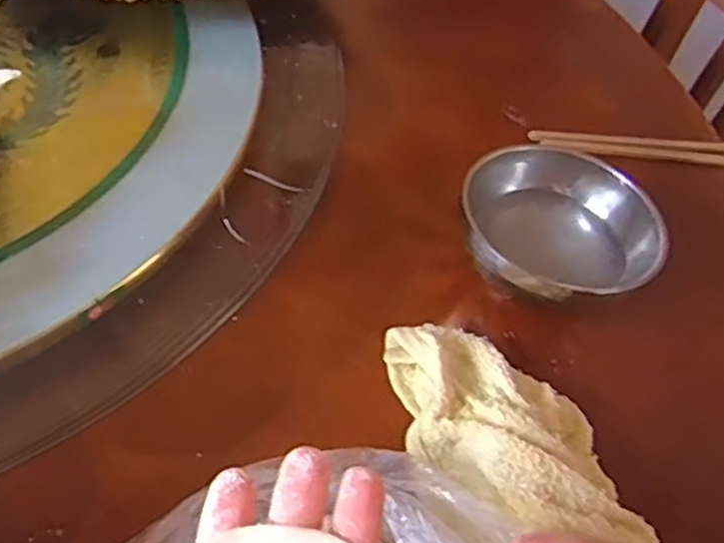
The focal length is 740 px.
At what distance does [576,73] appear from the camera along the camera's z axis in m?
0.61

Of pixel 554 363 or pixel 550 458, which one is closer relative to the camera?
pixel 550 458

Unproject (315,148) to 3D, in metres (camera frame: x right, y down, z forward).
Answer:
(-0.029, -0.074, 0.438)

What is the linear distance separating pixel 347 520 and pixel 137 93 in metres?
0.35

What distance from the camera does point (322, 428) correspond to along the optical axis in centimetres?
37.4

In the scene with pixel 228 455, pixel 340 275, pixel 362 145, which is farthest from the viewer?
pixel 362 145

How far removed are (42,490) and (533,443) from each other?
0.23 metres

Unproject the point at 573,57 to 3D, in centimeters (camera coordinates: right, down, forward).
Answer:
(16.6, -17.1, 60.4)

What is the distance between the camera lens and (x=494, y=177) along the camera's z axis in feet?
1.50

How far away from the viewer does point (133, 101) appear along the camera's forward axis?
45.3 cm

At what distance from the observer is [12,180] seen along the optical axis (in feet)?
1.29

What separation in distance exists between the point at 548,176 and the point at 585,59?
191 millimetres

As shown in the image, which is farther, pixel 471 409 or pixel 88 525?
pixel 471 409

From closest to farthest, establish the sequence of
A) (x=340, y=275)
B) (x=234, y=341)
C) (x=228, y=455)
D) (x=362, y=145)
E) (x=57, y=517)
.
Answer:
(x=57, y=517) < (x=228, y=455) < (x=234, y=341) < (x=340, y=275) < (x=362, y=145)

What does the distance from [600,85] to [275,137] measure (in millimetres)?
294

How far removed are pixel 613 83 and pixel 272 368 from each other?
0.38 metres

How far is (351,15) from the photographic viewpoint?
73.3 cm

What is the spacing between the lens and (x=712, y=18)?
71.20 inches

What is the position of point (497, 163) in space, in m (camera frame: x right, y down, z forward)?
(0.081, -0.066, 0.457)

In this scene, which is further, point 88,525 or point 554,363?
point 554,363

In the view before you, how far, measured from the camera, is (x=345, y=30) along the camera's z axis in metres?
0.70

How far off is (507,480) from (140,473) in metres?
0.17

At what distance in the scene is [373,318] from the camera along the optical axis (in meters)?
0.42
